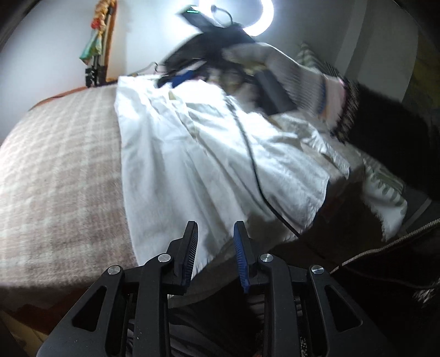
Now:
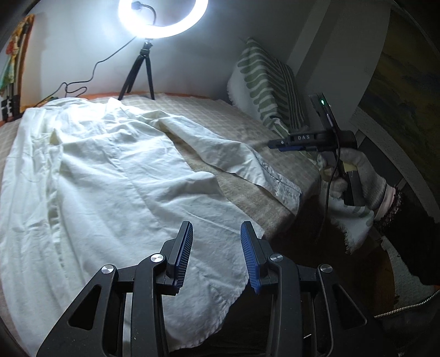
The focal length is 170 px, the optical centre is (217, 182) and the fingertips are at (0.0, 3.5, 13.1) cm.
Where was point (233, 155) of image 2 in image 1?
[304, 130]
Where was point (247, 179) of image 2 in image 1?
[314, 148]
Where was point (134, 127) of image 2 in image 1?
[232, 101]
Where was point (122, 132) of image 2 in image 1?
[226, 102]
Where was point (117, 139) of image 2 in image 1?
[224, 106]
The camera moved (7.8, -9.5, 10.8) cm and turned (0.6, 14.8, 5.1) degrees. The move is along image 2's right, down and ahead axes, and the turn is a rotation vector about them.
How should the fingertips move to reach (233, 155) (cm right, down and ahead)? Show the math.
In image 1: (304, 130)
Lens distortion: too large to triangulate
Estimated depth ≈ 32.8 cm
Right of the camera = (x - centre x) * depth / focal length = (233 - 217) * 32.8 / 170 = 3.1 cm
Down from the camera = (y - centre y) * depth / focal length = (155 - 182) * 32.8 / 170 = -5.2 cm
From the fingertips = (right, down, depth) - fingertips = (3.1, -5.2, 32.8) - (0.0, 3.5, 13.1) = (3.1, -8.7, 19.7) cm
Is that point where the fingertips would close? no
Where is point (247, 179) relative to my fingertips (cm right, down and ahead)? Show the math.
In image 1: (314, 148)
Lens distortion: too large to triangulate
Estimated depth ≈ 32.1 cm
Right of the camera ≈ 5.8 cm
Down from the camera ≈ -0.5 cm
From the fingertips = (right, down, depth) - fingertips = (5.8, -0.5, 32.1) - (0.0, 3.5, 13.1) = (5.8, -4.0, 19.0) cm
Is that point where the fingertips would close? no
